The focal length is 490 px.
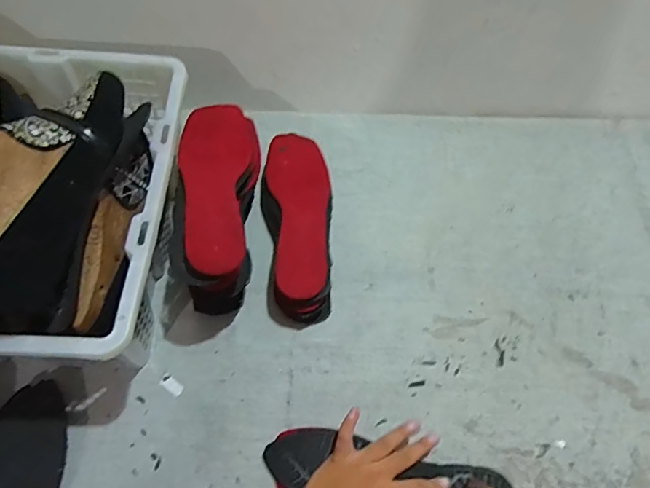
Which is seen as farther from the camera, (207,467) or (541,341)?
(541,341)

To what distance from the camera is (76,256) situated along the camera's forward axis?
420 mm

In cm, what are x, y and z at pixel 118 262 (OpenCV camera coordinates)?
(-19.7, 1.8, 46.8)

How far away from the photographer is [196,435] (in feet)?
1.72

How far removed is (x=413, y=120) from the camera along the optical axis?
0.76 metres

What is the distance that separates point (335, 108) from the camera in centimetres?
75.5

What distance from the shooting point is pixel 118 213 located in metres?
0.47

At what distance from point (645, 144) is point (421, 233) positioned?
0.40m

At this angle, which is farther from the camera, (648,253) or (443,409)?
(648,253)

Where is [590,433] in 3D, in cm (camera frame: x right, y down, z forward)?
(29.9, 21.3, 55.3)

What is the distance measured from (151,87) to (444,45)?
377 mm

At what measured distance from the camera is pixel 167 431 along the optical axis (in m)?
0.53

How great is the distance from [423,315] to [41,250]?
0.42 metres

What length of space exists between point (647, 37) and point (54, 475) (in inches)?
33.90

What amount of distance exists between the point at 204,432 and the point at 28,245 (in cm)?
26.6

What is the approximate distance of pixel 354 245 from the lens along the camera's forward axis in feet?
2.12

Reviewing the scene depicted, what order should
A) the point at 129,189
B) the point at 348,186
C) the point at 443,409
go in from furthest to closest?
1. the point at 348,186
2. the point at 443,409
3. the point at 129,189

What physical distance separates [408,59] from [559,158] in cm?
27.5

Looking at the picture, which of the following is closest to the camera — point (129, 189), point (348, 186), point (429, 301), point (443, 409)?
point (129, 189)

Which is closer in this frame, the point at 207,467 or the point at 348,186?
the point at 207,467

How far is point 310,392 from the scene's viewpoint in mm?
556

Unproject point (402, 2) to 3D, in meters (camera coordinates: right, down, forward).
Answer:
(0.095, -0.294, 0.597)

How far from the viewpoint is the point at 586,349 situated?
601 millimetres
